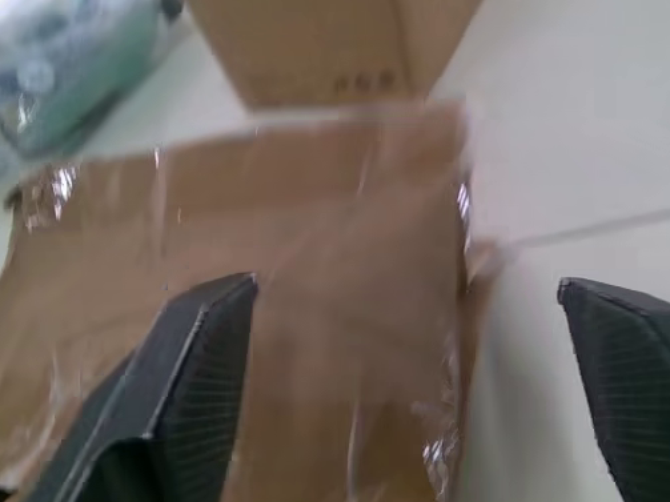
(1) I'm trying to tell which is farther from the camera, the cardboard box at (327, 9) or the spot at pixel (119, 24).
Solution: the spot at pixel (119, 24)
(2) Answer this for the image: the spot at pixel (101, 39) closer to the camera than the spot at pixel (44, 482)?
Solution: no
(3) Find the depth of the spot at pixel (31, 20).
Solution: 396 millimetres
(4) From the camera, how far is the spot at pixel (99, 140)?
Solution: 395 millimetres
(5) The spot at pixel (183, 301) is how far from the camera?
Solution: 79 millimetres
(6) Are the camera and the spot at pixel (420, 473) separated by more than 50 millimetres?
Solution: yes
